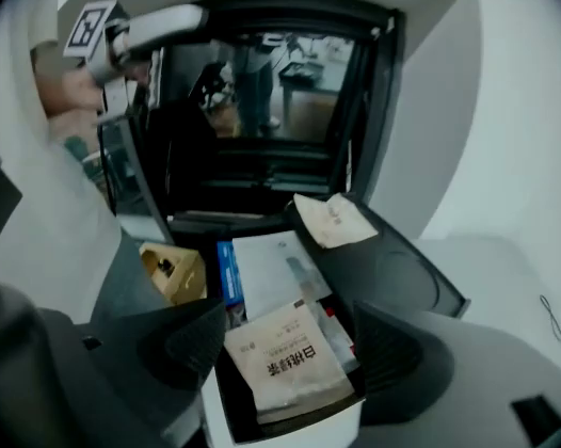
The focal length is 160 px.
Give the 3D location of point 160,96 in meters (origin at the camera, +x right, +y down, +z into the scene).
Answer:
(-0.156, -0.162, 0.145)

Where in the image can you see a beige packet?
[288,364]

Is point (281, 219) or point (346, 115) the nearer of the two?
point (281, 219)

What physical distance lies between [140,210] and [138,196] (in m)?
0.24

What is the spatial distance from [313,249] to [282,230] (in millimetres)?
82

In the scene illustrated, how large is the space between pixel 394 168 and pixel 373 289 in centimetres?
42.7

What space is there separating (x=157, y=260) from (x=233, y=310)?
0.94 meters

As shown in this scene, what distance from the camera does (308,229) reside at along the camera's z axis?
0.20m

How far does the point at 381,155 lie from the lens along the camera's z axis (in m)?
0.45

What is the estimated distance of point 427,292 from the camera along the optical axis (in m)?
0.13

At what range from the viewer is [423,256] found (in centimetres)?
16.4

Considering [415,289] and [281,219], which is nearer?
[415,289]

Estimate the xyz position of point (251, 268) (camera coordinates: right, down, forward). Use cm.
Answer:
(-3.8, 5.8, 20.4)

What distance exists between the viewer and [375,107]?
0.37m

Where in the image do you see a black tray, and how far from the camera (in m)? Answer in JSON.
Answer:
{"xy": [402, 261], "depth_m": 0.166}

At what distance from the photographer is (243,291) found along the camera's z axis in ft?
0.60

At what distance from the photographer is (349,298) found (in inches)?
5.29

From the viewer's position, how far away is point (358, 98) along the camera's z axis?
0.46m

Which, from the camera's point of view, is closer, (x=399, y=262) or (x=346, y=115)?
(x=399, y=262)
